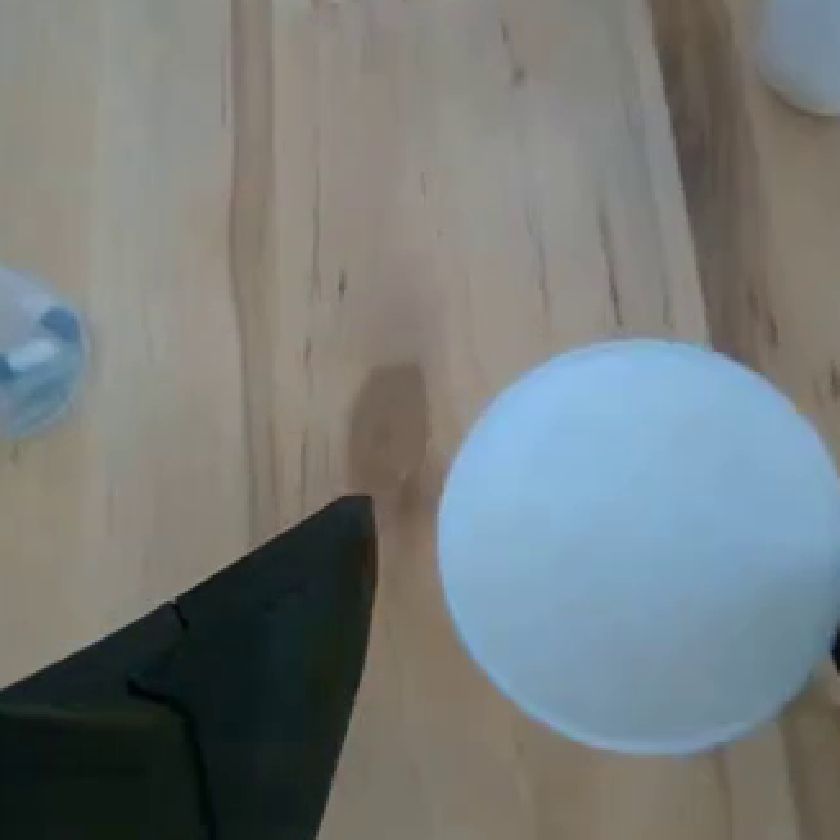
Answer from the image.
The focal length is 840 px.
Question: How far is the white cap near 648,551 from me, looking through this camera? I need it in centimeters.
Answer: 8.7 cm

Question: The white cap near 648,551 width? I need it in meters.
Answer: 0.043 m

